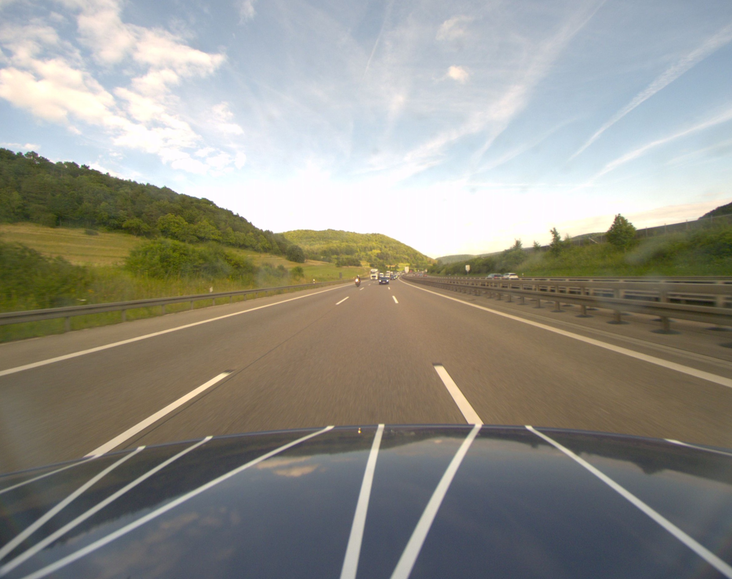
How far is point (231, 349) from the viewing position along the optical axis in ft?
23.5

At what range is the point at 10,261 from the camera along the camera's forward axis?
1327 cm

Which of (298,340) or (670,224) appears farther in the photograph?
(670,224)

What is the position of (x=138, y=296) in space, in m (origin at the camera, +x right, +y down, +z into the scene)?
(-13.50, 0.40, 17.95)

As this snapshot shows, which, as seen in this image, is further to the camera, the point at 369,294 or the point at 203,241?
the point at 203,241

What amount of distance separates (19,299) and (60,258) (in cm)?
625

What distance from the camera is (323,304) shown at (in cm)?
1763

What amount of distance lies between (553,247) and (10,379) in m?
67.5

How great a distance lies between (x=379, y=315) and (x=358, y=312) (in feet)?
4.75

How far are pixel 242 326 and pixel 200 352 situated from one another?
347 centimetres

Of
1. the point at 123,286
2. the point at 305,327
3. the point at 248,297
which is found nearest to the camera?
the point at 305,327

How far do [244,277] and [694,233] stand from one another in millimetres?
53394

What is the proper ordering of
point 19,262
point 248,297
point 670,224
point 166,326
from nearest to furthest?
1. point 166,326
2. point 19,262
3. point 248,297
4. point 670,224

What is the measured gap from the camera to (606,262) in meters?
41.7

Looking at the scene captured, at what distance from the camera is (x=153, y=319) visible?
12.7m

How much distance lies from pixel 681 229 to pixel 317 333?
55.9 meters

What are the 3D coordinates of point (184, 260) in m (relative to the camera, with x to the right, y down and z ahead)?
(-15.16, -2.48, 25.02)

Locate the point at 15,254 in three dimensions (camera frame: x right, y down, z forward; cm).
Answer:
(-1598, -162, 1406)

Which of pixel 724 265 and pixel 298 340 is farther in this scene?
pixel 724 265

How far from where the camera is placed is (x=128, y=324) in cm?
1173

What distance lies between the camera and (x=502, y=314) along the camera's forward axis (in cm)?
1118

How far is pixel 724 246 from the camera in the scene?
91.0 feet

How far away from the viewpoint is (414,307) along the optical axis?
1474 cm
